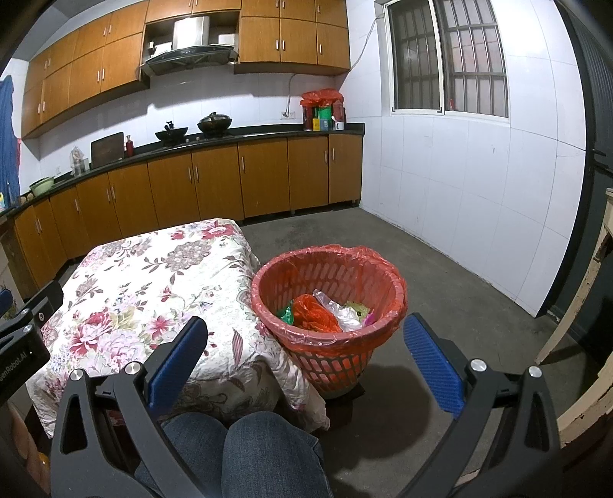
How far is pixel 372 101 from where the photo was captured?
1.758 meters

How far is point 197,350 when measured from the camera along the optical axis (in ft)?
0.315

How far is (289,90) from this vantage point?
208.8 centimetres

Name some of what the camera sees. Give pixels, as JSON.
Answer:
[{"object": "red slatted trash basket", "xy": [329, 302]}]

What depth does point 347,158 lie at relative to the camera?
6.791 ft

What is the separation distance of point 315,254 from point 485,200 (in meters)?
1.200

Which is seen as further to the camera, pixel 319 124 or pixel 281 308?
pixel 319 124

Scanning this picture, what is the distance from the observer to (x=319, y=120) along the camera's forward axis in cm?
210.6

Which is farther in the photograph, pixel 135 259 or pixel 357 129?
pixel 357 129

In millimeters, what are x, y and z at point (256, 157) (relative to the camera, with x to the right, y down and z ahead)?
(-401, -740, 1781)

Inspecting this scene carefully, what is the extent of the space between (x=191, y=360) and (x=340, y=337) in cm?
24.6

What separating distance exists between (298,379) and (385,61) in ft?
7.488

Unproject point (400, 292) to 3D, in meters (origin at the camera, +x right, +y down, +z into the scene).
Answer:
(0.168, 0.078, 0.393)

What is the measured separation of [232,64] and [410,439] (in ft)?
9.509

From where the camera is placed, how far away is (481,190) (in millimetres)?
1088

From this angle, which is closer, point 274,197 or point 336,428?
point 336,428

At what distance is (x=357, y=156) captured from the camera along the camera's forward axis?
2096 millimetres

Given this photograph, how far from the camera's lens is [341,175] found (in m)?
2.129
